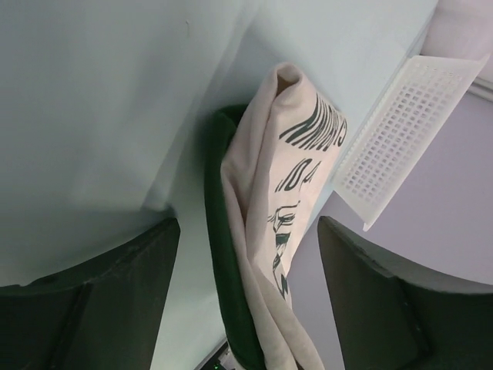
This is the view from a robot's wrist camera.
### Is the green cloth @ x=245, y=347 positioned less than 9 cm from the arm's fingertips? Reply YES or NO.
YES.

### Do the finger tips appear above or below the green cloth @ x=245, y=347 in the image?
Above.

